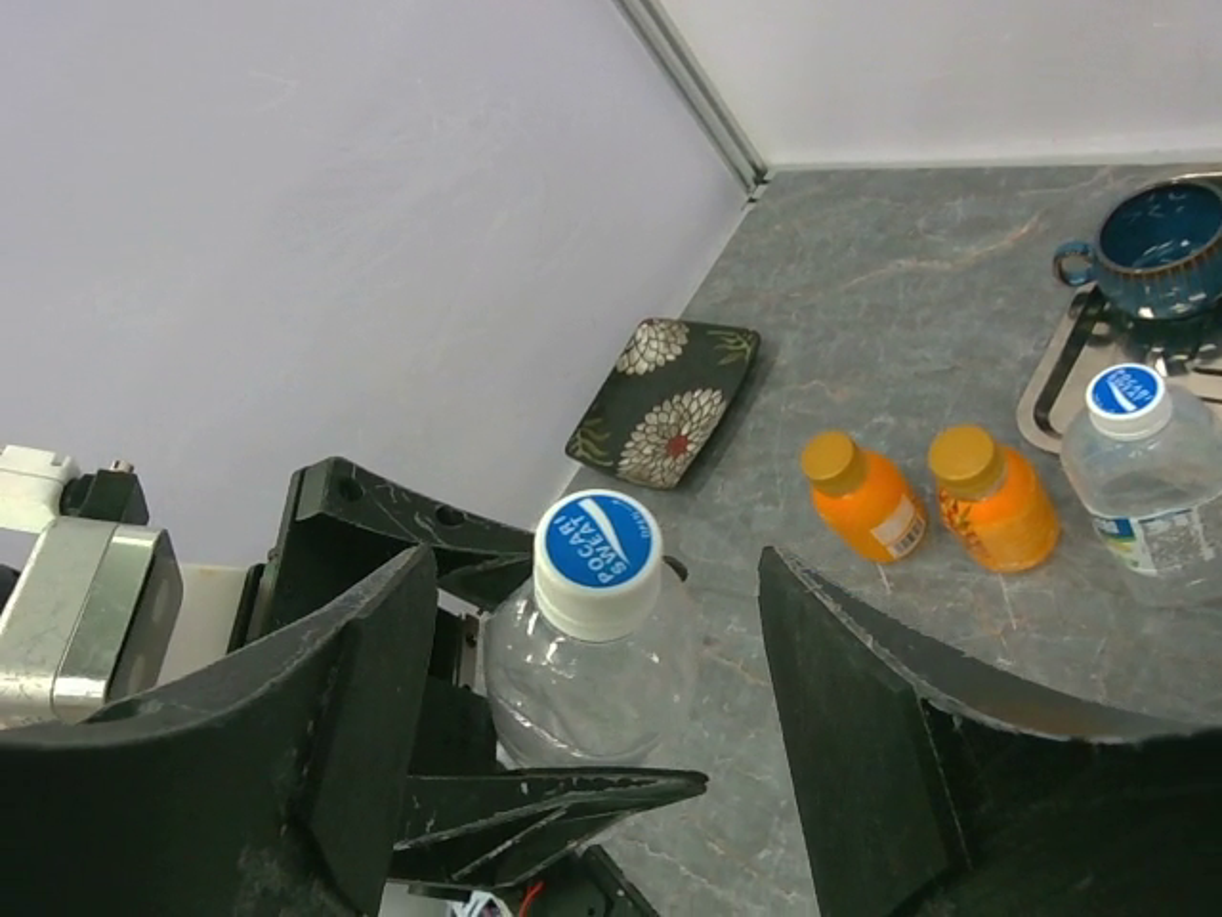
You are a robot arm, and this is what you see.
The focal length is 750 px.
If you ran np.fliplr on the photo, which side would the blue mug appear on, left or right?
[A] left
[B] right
[A]

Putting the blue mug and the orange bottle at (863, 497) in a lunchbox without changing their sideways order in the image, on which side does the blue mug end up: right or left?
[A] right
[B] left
[A]

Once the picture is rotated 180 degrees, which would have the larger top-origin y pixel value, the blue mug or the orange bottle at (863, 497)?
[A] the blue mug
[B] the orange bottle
[A]

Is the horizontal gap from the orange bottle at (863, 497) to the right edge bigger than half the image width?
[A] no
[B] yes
[A]

